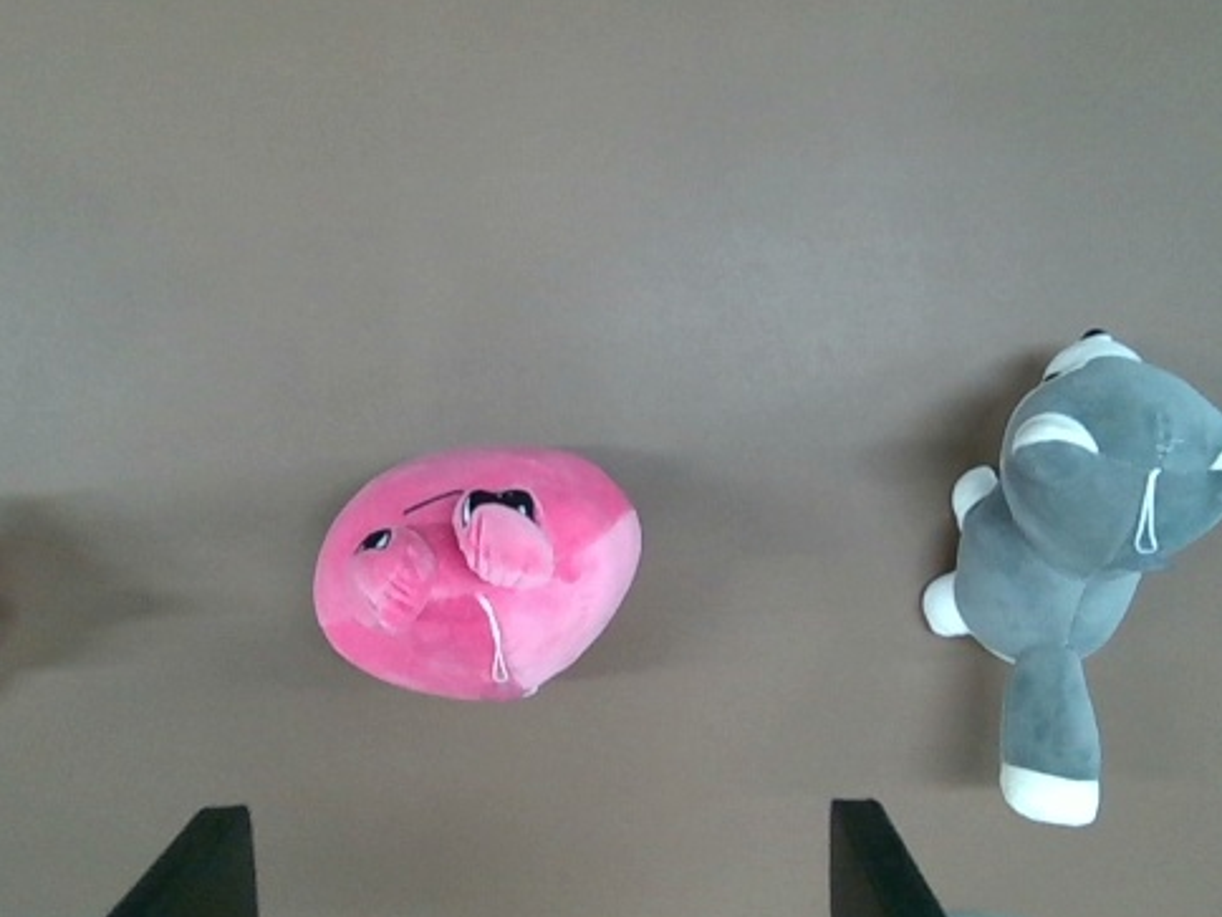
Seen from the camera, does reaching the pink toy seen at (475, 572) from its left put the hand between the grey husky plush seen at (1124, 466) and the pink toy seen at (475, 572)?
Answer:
no
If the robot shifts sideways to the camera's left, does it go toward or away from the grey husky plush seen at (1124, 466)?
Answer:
away from
